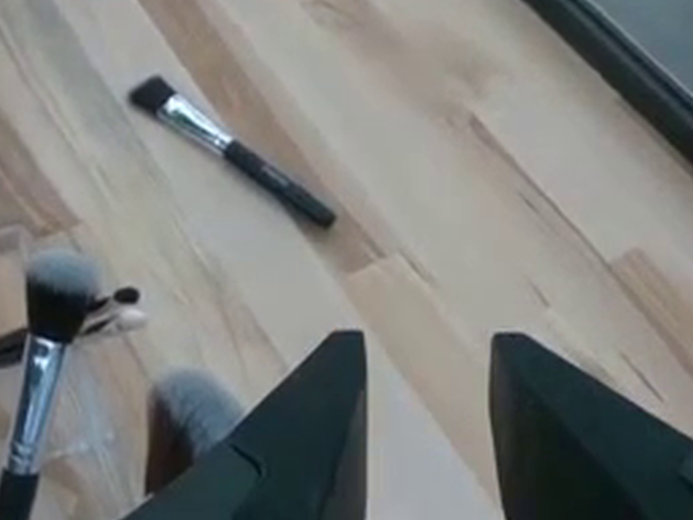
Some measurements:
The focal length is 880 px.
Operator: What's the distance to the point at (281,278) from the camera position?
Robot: around 40.5 cm
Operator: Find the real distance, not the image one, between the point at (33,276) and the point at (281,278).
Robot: around 16.5 cm
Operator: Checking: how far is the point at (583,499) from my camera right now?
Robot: around 7.5 cm
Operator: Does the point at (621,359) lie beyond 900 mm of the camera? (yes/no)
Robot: no
